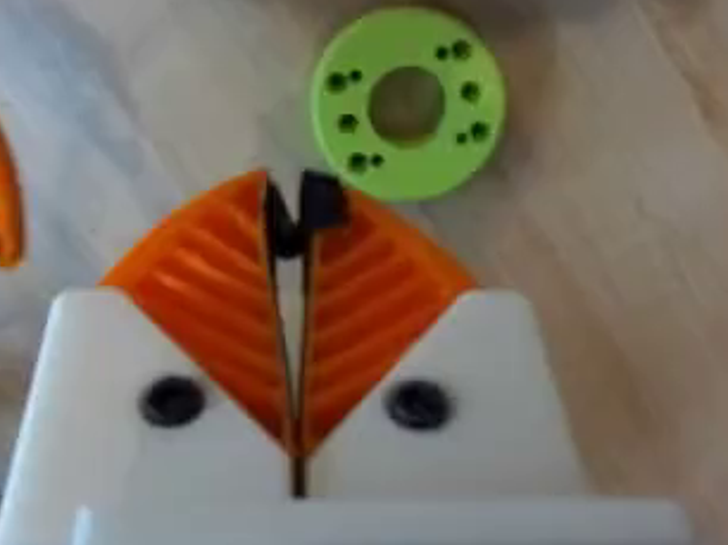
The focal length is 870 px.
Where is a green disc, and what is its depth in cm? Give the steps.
Position in the image: (405, 44)
Endpoints: (312, 104), (503, 104)
Span in pixels = 503 - 312 = 191 px
Real span: about 8.8 cm
Depth = focal length * real span / span in pixels = 870 * 8.8 / 191 = 40.1 cm
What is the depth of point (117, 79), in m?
0.418
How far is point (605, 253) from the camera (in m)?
0.438
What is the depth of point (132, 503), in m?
0.117
